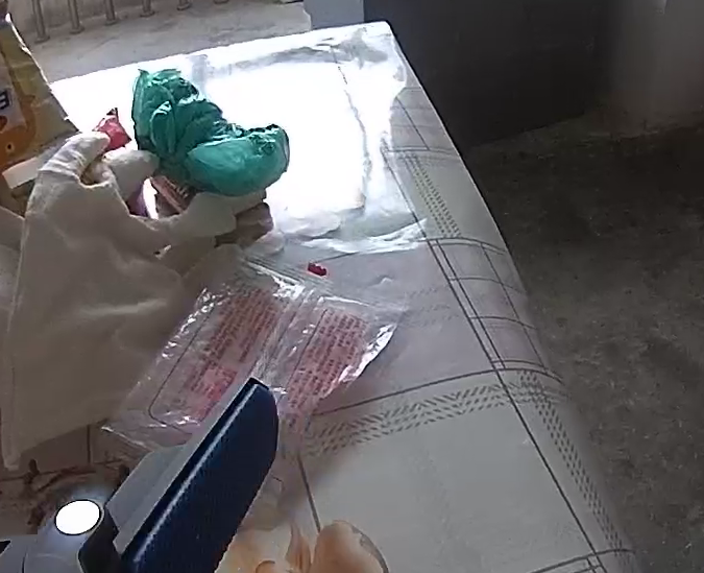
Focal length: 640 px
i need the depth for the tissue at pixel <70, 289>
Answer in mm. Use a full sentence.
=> From the viewpoint of this photo, the tissue at pixel <70, 289> is 274 mm away.
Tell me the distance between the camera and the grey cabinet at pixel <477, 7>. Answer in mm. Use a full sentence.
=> Measured from the camera, the grey cabinet at pixel <477, 7> is 1117 mm away.
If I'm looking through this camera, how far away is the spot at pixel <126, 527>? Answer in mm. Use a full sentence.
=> The spot at pixel <126, 527> lies at roughly 80 mm from the camera.
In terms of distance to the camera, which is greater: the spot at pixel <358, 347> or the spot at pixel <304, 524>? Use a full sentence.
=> Given the spot at pixel <358, 347> and the spot at pixel <304, 524>, the farther one from the lens is the spot at pixel <358, 347>.
